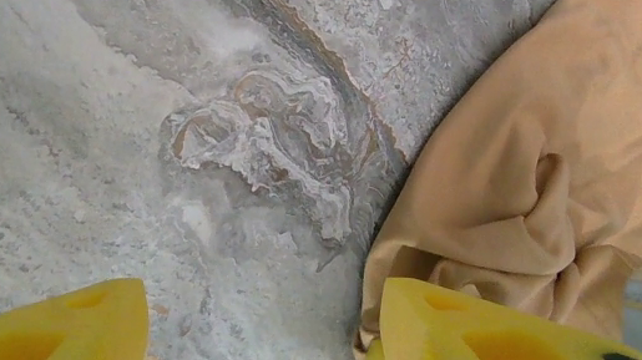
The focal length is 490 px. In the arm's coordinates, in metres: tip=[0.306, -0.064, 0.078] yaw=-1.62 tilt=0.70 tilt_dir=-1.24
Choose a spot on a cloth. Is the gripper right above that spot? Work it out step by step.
Cloth: pixel (520, 211)
Going straight down, the gripper lands at: (125, 204)
Gap right in the image ≈ 0.184 m
Gap up in the image ≈ -0.039 m
Image right, in the arm's axes = (cos(yaw), sin(yaw)) = (cos(-1.62), sin(-1.62)) = (-0.049, -0.999)
Image up, in the arm's axes = (-sin(yaw), cos(yaw)) = (0.999, -0.049)
Move = gap right · image right + gap up · image up = 0.184 · (-0.049, -0.999) + (-0.039) · (0.999, -0.049) = (-0.048, -0.182) m
New position = tip + move = (0.306, -0.064) + (-0.048, -0.182) = (0.258, -0.246) m
Distance to move = √((-0.048)² + (-0.182)²) = 0.188 m
Lined up (within 0.02 m)? 0.188 ≥ 0.02, so no
